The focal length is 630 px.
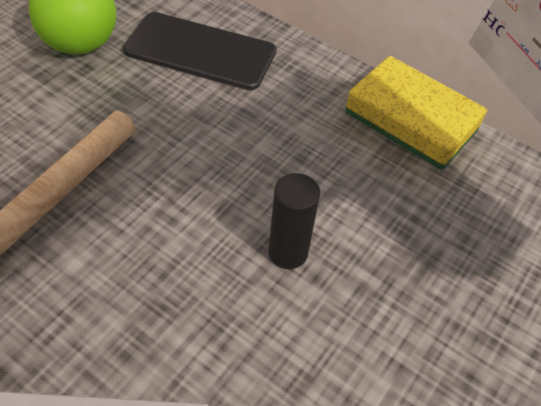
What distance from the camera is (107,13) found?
58.8 cm

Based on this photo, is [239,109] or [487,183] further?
[239,109]

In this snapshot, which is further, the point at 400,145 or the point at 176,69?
the point at 176,69

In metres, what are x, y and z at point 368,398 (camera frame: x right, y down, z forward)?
(0.067, 0.133, 0.432)

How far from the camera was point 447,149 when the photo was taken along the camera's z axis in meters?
0.538

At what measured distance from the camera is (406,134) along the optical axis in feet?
1.830

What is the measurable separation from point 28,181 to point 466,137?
1.242 feet

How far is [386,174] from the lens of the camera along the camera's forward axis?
55.2cm

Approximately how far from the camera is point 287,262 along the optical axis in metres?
0.479

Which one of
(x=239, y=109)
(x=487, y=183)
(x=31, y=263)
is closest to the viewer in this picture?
(x=31, y=263)

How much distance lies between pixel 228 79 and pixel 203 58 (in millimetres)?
38

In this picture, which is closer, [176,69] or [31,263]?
[31,263]

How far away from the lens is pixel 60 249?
488 mm

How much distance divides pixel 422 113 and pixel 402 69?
5.8 centimetres

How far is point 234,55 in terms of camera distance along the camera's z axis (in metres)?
0.621

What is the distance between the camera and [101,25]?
1.919ft

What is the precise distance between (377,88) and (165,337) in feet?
0.958

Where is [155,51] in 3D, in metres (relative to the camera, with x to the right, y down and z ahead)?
(-0.112, -0.148, 0.618)

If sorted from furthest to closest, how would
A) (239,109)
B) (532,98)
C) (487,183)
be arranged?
(239,109) → (487,183) → (532,98)

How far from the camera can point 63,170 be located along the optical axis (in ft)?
1.649

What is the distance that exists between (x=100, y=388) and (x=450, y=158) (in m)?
0.344

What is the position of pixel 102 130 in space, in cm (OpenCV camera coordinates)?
(-14.0, -6.0, 52.9)

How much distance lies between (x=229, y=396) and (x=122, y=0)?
0.446 metres
